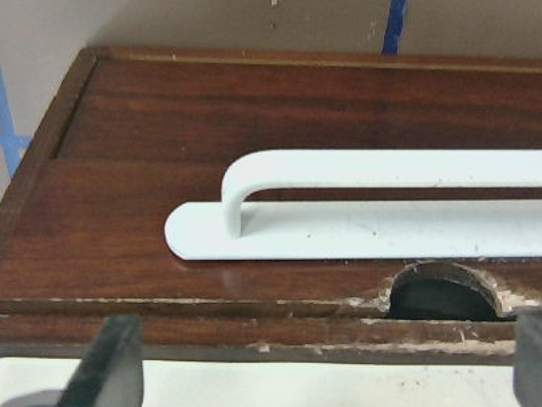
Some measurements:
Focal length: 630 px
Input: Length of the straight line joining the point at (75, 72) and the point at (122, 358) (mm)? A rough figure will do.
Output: Straight line: 251 mm.
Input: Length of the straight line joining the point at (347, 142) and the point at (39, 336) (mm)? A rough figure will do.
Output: Straight line: 162 mm.
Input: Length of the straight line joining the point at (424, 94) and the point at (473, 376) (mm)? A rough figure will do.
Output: Straight line: 174 mm.
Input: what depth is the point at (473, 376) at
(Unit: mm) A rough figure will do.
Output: The camera is 215 mm from the point at (473, 376).
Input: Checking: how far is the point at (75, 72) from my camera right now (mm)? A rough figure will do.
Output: About 345 mm from the camera.
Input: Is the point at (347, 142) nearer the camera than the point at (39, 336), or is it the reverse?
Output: The point at (39, 336) is closest.
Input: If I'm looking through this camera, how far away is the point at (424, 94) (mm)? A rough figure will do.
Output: It's about 341 mm away.
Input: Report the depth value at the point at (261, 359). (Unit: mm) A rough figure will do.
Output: About 216 mm from the camera.
